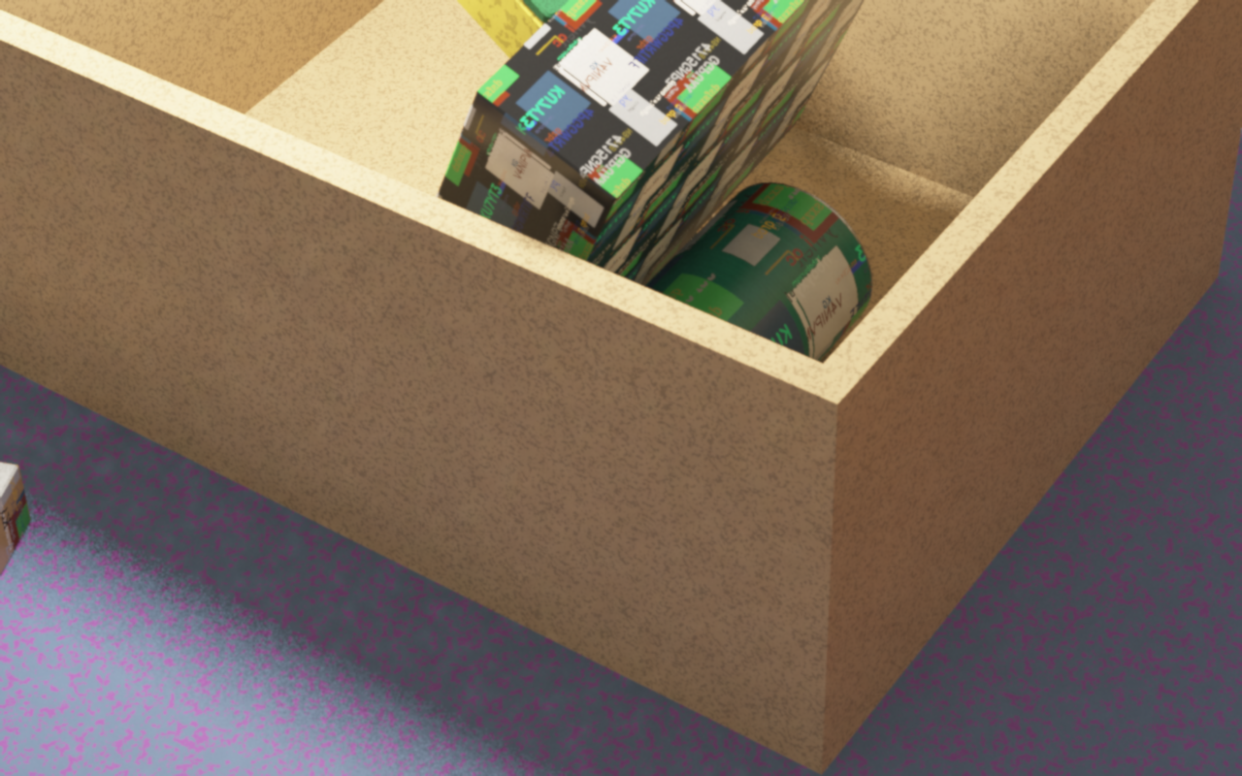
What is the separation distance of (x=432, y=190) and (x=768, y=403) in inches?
13.92

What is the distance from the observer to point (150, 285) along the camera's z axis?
1031 mm

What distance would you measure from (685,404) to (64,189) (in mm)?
263

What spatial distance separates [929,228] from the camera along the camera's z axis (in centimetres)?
117.0

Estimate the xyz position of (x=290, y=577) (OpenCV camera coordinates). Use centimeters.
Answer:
(-11.8, 6.8, 104.1)

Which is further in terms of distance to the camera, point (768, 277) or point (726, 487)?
point (768, 277)

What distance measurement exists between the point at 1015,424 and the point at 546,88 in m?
0.21

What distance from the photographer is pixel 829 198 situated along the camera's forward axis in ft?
3.89

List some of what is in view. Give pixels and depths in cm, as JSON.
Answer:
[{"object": "box", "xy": [637, 120], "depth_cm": 91.4}]

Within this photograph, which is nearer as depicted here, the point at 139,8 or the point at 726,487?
the point at 726,487

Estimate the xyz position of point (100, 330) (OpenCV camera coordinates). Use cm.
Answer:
(-19.0, -2.1, 106.9)

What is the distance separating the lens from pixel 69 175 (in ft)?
3.34

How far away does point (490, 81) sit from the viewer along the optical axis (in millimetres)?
906

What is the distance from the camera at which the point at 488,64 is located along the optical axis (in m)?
1.25

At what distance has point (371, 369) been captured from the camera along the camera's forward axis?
983 mm

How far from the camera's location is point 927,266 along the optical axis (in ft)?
2.95

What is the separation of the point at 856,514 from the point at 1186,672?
6.50 inches
